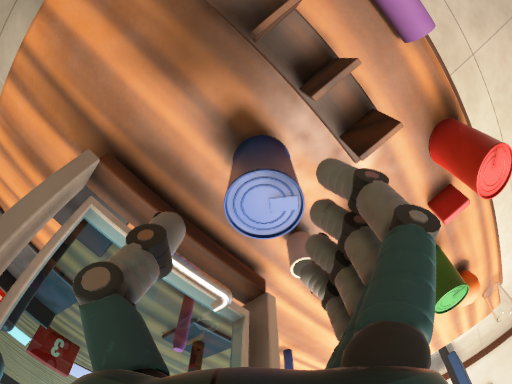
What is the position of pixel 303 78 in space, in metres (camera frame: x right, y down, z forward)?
(0.049, -0.116, 0.250)

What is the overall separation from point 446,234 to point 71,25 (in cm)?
62.7

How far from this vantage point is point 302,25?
0.22m

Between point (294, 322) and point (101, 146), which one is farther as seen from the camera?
point (294, 322)

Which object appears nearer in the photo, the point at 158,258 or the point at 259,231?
the point at 158,258

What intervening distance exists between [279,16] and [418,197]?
30.3 centimetres

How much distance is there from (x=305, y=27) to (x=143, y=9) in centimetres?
17.4

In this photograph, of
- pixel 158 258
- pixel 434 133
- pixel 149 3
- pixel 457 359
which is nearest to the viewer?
pixel 158 258

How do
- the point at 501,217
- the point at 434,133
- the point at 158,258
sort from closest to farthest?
the point at 158,258, the point at 434,133, the point at 501,217

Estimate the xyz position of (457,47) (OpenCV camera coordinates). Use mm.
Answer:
(929, -666, 833)

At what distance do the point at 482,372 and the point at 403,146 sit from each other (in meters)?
4.83

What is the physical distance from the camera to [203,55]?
0.25m

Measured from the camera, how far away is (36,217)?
6.19 inches

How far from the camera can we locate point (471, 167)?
211 mm

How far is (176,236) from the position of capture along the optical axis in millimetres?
129

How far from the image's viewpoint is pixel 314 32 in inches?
8.92

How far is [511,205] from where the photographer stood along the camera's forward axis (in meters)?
1.24

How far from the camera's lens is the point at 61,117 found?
27.0 centimetres

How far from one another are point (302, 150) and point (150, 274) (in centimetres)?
23.2

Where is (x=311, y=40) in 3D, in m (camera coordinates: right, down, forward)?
(0.056, -0.152, 0.231)

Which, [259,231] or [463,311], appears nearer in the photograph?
[259,231]

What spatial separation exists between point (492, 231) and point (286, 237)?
42.5 centimetres

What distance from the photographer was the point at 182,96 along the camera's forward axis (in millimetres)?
267
